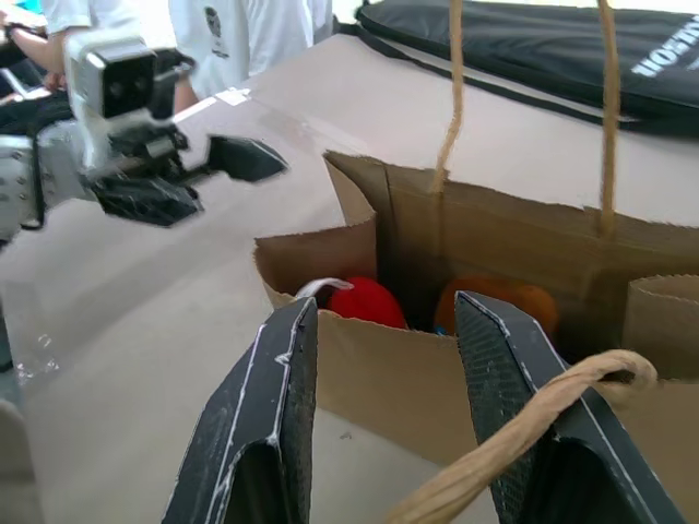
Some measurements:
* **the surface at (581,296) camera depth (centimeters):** 22.0
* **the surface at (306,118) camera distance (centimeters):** 57.1
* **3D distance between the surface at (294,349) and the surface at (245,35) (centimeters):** 93.3
